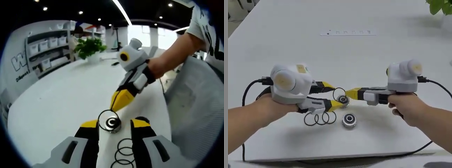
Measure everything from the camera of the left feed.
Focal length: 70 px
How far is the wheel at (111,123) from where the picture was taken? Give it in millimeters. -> Roughly 157 millimeters.
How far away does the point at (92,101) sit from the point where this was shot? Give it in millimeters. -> Roughly 255 millimeters.
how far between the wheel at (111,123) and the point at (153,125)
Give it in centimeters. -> Roughly 11.1 centimeters.
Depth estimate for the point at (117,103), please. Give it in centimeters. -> Roughly 13.9 centimeters.
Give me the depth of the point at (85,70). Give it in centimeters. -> Roughly 58.9 centimeters.
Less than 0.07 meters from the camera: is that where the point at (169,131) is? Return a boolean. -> False
